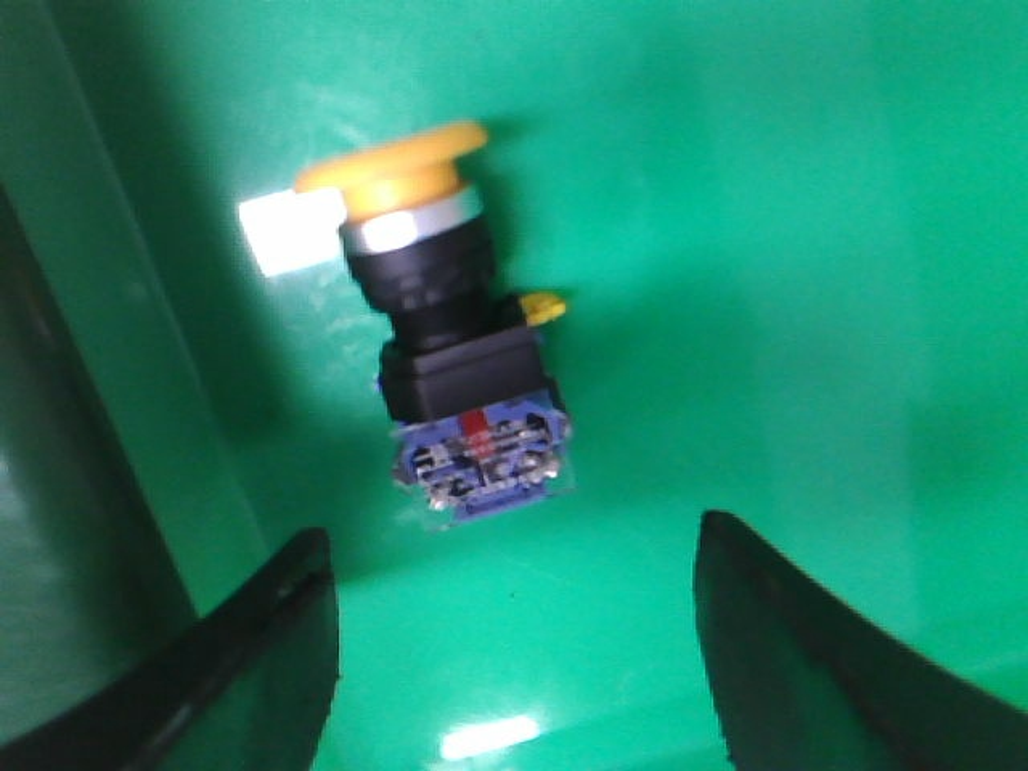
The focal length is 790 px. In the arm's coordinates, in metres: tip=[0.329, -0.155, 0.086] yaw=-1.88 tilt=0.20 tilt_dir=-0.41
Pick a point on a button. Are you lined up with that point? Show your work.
Button: pixel (437, 331)
Spot straight below the gripper: (521, 486)
Offset right in the picture: about -0.015 m
Offset up in the picture: about 0.033 m
Picture right, in the arm's axes = (cos(yaw), sin(yaw)) = (cos(-1.88), sin(-1.88)) = (-0.304, -0.953)
Picture up, in the arm's axes = (-sin(yaw), cos(yaw)) = (0.953, -0.304)
Move = offset right * picture right + offset up * picture up = -0.015 * (-0.304, -0.953) + 0.033 * (0.953, -0.304) = (0.036, 0.004) m
Target = tip + move = (0.329, -0.155) + (0.036, 0.004) = (0.365, -0.151) m
Distance to move = sqrt(0.036^2 + 0.004^2) = 0.036 m
Lined up (within 0.02 m)? 0.036 >= 0.02, so no
